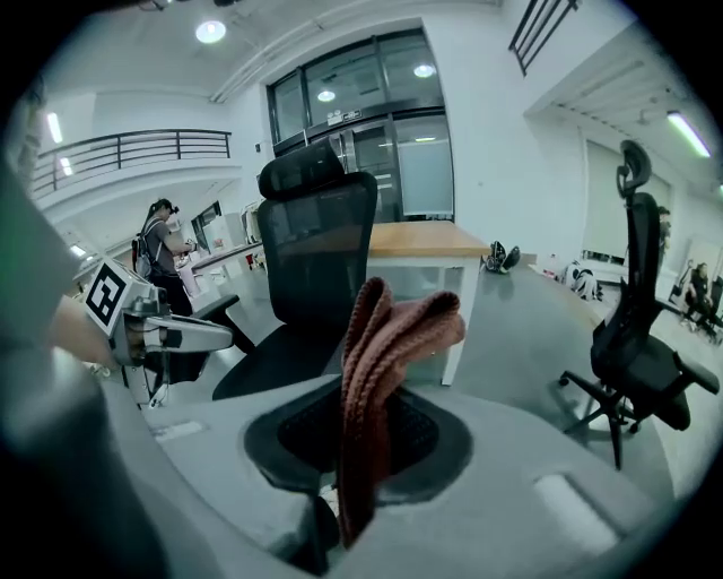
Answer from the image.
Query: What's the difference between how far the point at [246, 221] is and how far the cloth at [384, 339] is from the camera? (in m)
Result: 3.02 m
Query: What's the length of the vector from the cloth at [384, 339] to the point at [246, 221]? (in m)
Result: 4.20 m
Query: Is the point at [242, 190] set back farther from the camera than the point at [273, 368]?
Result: yes
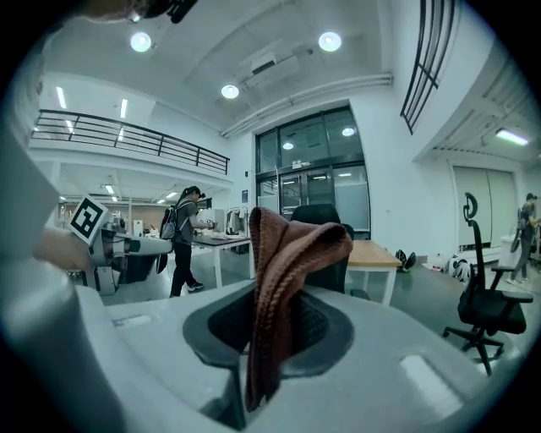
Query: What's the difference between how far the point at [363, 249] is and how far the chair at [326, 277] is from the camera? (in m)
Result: 0.23 m
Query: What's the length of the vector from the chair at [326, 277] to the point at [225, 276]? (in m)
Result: 1.95 m
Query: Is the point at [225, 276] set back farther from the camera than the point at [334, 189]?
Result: no
